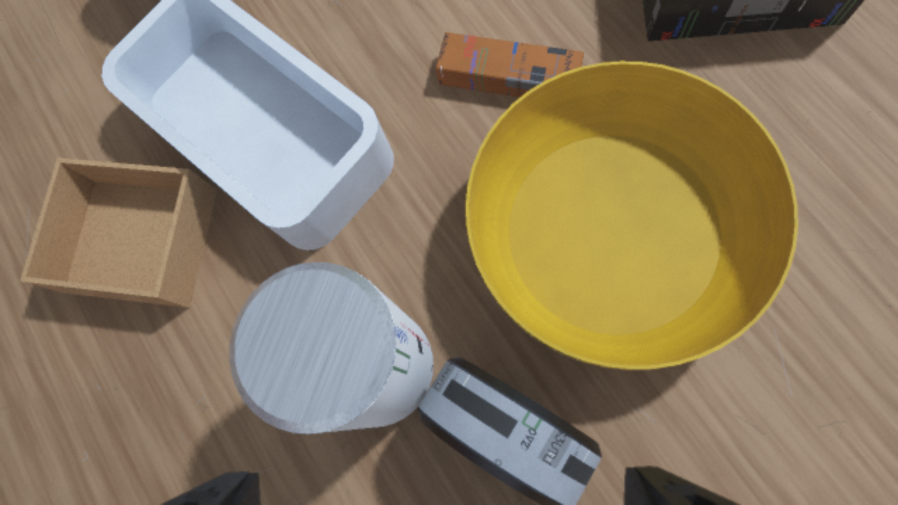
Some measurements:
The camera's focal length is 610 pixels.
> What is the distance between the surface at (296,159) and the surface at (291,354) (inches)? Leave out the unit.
7.1
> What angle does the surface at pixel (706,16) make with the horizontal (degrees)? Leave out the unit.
90
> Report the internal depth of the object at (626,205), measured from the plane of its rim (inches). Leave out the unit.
1.8
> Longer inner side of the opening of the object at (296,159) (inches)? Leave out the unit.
6.0
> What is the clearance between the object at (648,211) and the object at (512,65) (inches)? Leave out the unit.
0.5
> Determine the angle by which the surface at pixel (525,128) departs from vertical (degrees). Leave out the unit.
24
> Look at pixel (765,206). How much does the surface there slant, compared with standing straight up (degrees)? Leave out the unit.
20
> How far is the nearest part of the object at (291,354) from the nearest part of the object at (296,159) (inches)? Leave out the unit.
1.9
